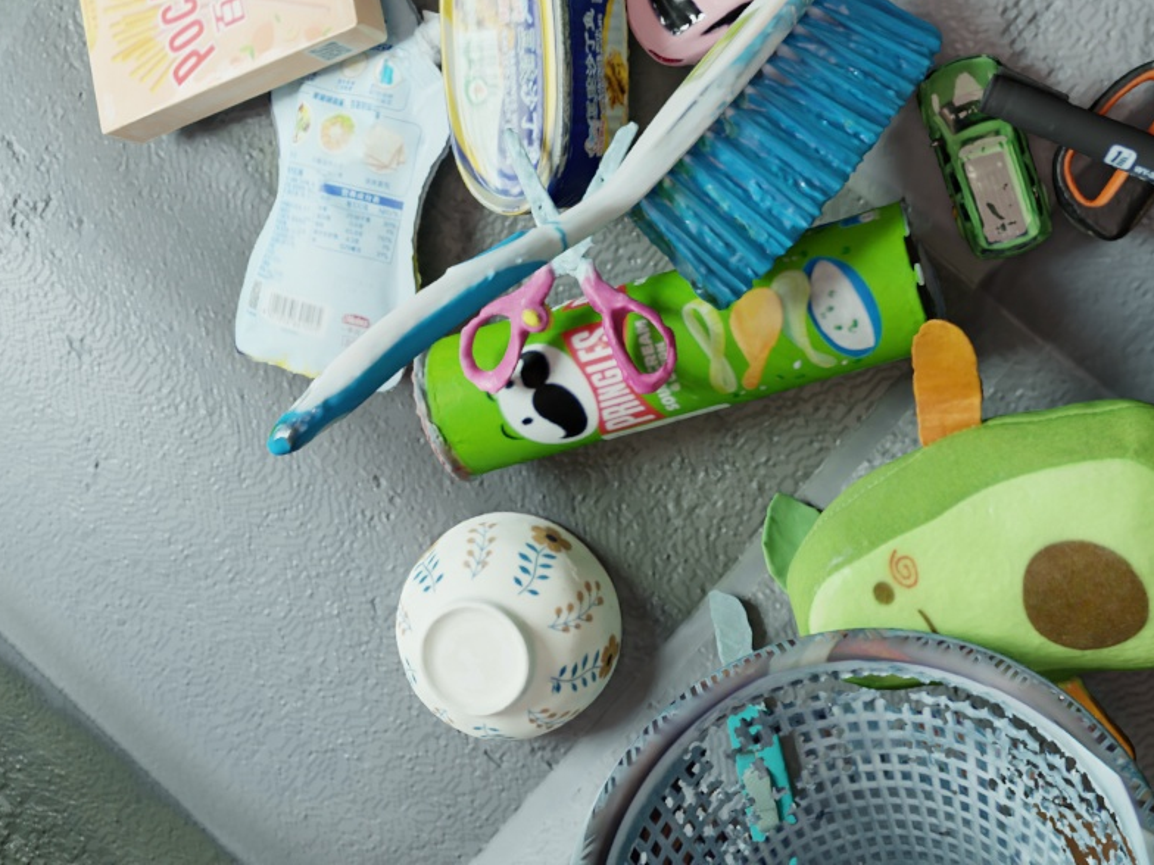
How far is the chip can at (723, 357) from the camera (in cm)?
61.4
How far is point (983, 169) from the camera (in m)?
0.575
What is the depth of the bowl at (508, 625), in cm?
65.8
